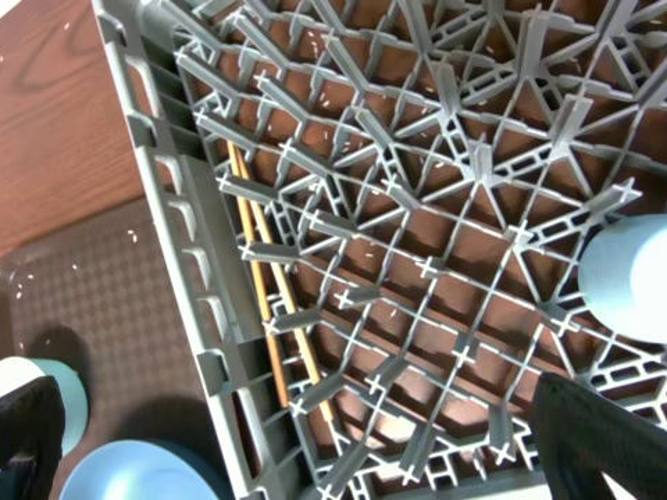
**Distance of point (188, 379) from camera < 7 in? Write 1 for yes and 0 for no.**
0

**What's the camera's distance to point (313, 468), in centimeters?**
35.1

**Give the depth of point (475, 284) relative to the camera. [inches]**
12.8

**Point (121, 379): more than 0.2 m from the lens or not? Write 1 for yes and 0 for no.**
1

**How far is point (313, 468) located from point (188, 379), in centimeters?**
14.4

